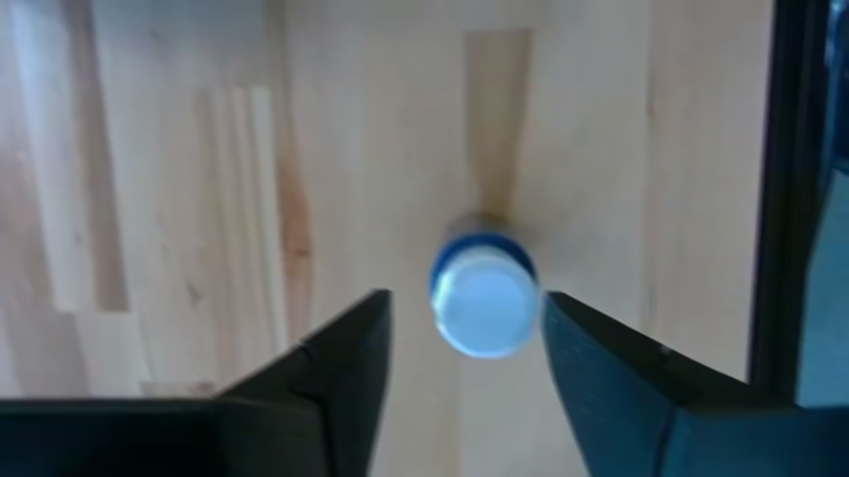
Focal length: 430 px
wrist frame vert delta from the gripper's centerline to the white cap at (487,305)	up 0.002 metres
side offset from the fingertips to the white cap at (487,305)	right 0.006 metres
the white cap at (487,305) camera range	0.112 metres
